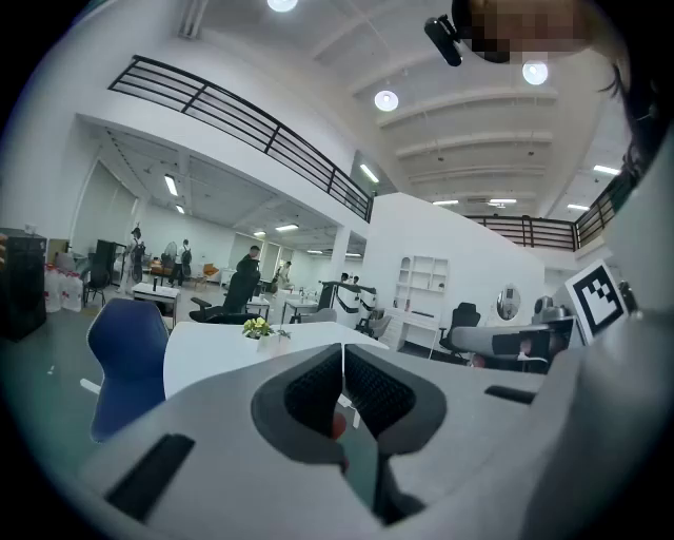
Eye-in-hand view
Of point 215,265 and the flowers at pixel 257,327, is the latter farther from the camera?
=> no
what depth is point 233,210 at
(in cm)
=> That's 399.3 centimeters.
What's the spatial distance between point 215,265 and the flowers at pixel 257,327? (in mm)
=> Looks like 6157 millimeters.
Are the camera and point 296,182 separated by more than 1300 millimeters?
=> yes
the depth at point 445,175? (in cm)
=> 498.8 centimeters from the camera.
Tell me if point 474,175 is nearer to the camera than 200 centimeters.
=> no
